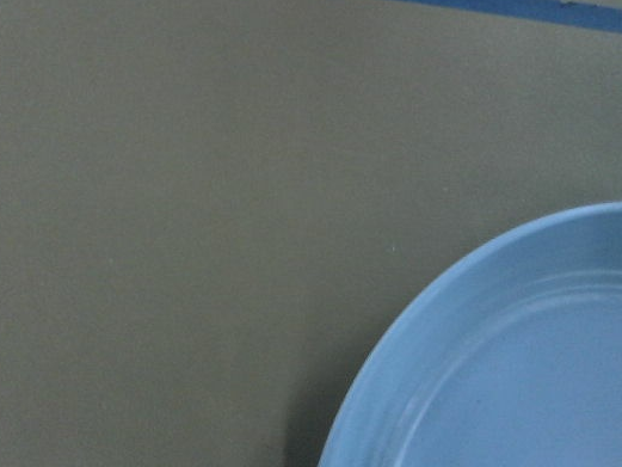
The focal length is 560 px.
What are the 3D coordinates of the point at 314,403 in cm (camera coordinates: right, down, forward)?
(0.1, 5.1, 16.5)

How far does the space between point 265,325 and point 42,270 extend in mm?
67

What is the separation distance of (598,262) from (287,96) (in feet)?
0.369

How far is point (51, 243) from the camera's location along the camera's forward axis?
16.3 centimetres

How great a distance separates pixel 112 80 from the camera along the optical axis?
0.173m

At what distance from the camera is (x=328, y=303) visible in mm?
171

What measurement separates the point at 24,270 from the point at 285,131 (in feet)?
0.290

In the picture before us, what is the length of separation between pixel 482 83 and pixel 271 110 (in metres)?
0.073

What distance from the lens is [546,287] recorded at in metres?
0.175

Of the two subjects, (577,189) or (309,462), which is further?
(577,189)

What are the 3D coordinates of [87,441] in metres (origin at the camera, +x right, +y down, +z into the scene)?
(-0.063, 0.059, 0.156)

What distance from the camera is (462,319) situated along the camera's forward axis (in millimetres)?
169

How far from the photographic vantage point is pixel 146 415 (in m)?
0.159

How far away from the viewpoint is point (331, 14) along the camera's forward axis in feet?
0.609

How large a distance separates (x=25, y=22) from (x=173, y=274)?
0.299 ft

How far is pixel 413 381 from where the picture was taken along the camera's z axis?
16.5cm

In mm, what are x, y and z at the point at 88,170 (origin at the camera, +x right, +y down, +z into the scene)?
(-67, -19, 167)

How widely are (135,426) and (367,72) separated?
13.1cm

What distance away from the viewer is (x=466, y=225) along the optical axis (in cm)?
18.0

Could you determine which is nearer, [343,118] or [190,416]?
[190,416]
